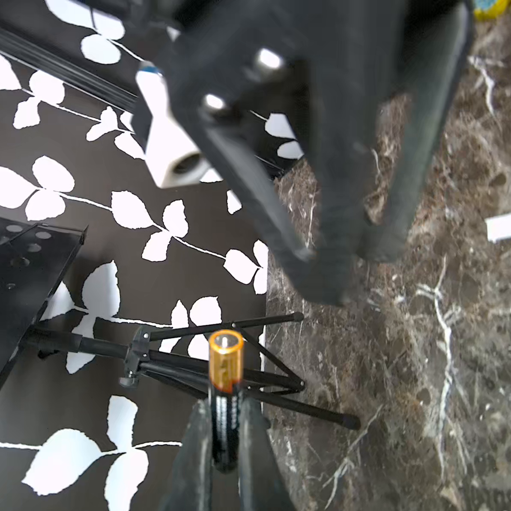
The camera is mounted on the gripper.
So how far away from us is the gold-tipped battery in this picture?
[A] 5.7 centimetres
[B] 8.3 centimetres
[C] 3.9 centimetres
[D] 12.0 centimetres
B
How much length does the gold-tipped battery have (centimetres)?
1.7 centimetres
